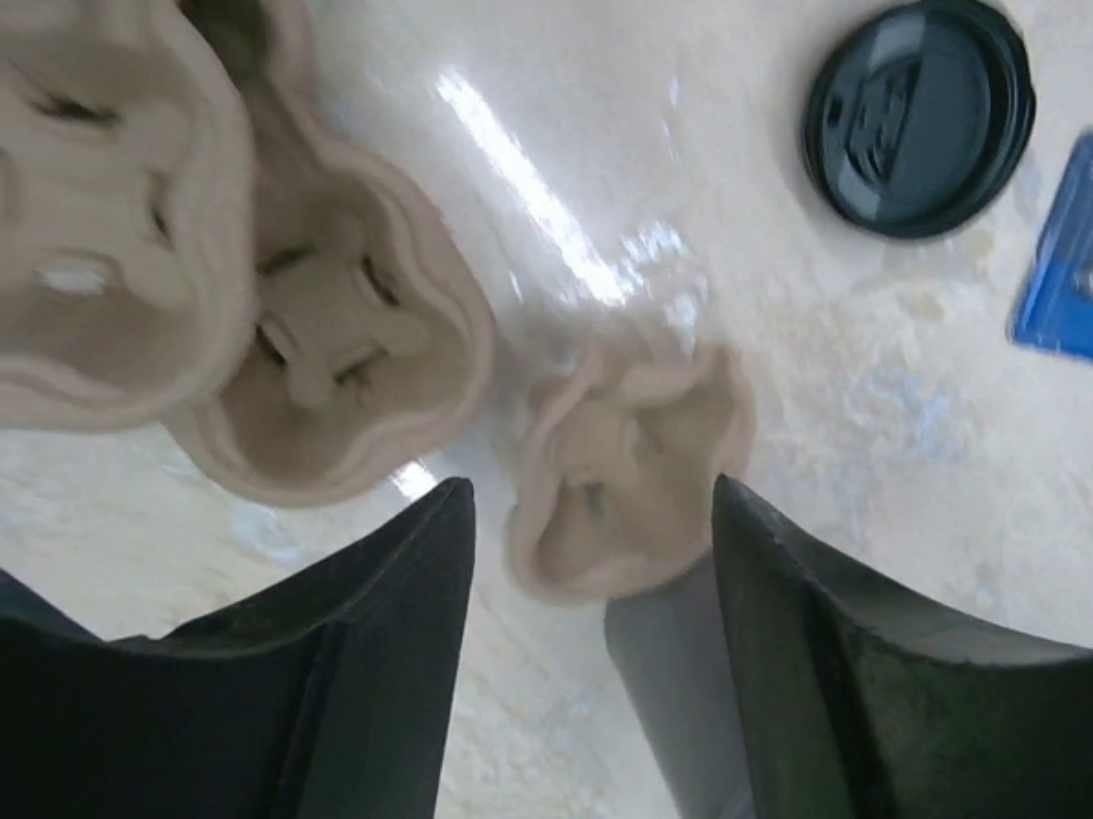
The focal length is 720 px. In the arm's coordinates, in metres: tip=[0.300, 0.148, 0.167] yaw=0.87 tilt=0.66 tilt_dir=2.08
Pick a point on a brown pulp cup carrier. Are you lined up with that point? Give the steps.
Brown pulp cup carrier: at (128, 280)
Spot straight below the gripper: (495, 350)
Gap right in the image ≈ -0.112 m
Gap up in the image ≈ 0.038 m
Image right, in the arm's axes = (cos(yaw), sin(yaw)) = (cos(0.87), sin(0.87)) = (0.645, 0.764)
Image up, in the arm's axes = (-sin(yaw), cos(yaw)) = (-0.764, 0.645)
Move = gap right * image right + gap up * image up = -0.112 * (0.645, 0.764) + 0.038 * (-0.764, 0.645) = (-0.101, -0.061) m
Target = tip + move = (0.300, 0.148) + (-0.101, -0.061) = (0.199, 0.087) m
Distance to move = sqrt((-0.101)^2 + (-0.061)^2) = 0.118 m
Lined up (within 0.02 m)? 0.118 >= 0.02, so no
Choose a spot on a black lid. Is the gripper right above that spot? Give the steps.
Black lid: at (920, 116)
Spot straight below the gripper: (495, 350)
Gap right in the image ≈ 0.173 m
Gap up in the image ≈ 0.094 m
Image right, in the arm's axes = (cos(yaw), sin(yaw)) = (cos(0.87), sin(0.87)) = (0.645, 0.764)
Image up, in the arm's axes = (-sin(yaw), cos(yaw)) = (-0.764, 0.645)
Move = gap right * image right + gap up * image up = 0.173 * (0.645, 0.764) + 0.094 * (-0.764, 0.645) = (0.040, 0.193) m
Target = tip + move = (0.300, 0.148) + (0.040, 0.193) = (0.340, 0.341) m
Distance to move = sqrt(0.040^2 + 0.193^2) = 0.197 m
Lined up (within 0.02 m)? 0.197 >= 0.02, so no
